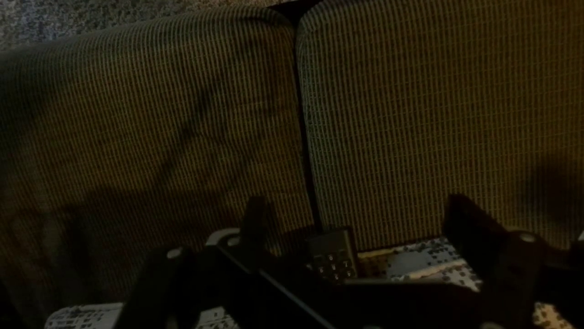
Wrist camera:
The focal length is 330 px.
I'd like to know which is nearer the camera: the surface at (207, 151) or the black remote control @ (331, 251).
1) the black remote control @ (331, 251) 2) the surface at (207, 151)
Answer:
1
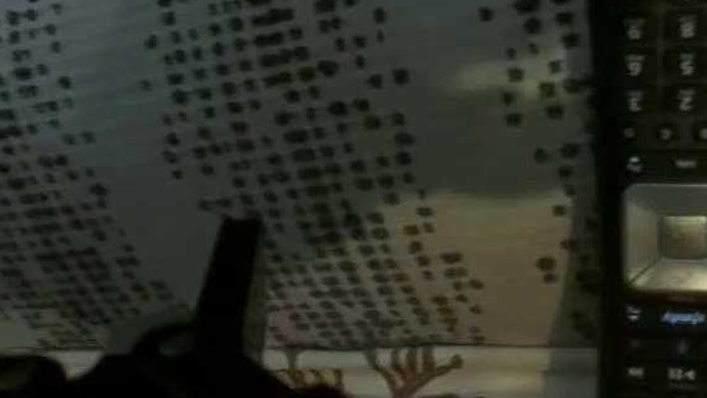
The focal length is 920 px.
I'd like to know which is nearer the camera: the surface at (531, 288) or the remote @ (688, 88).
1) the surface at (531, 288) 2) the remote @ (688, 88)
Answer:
2
